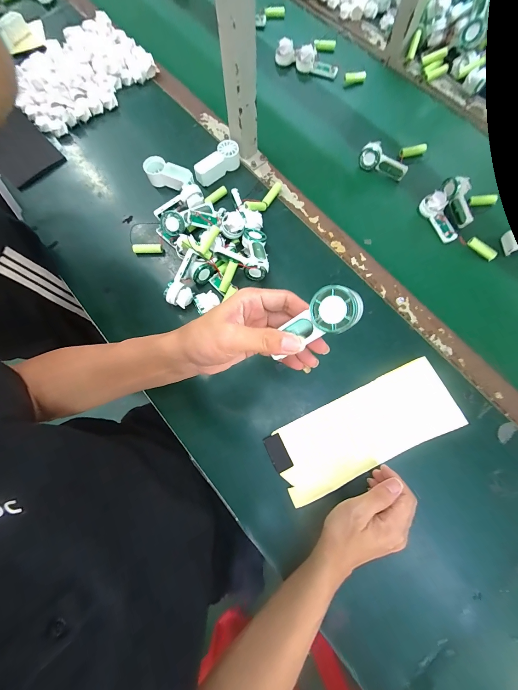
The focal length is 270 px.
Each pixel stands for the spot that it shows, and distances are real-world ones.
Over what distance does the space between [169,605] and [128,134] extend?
0.834 m

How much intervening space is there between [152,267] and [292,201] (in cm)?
29.4

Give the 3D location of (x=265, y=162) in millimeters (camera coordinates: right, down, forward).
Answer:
(14, -369, 553)

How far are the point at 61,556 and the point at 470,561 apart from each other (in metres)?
0.490

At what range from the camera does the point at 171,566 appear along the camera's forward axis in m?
0.278

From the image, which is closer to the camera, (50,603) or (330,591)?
(50,603)

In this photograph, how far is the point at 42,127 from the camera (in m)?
0.595

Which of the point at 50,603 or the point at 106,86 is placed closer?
the point at 50,603

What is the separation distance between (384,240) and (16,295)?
2.208 ft

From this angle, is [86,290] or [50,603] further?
[86,290]

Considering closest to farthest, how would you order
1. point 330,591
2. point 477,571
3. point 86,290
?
1. point 330,591
2. point 477,571
3. point 86,290

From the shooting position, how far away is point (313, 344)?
0.928 feet

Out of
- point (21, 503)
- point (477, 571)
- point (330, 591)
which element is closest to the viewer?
point (21, 503)

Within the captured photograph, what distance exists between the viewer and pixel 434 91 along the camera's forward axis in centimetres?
61.4

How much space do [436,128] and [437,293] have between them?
0.571 m

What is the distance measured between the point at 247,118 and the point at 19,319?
526mm

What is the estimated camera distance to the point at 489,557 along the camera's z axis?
1.210ft

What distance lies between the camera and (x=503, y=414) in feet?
1.389

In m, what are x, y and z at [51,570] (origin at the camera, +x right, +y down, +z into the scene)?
(-0.152, 0.166, 0.201)

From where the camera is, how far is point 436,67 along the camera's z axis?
0.610m

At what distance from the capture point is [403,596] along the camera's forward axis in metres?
0.368

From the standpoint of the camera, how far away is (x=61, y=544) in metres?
0.219

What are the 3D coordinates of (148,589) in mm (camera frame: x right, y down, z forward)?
(-99, 221, 246)
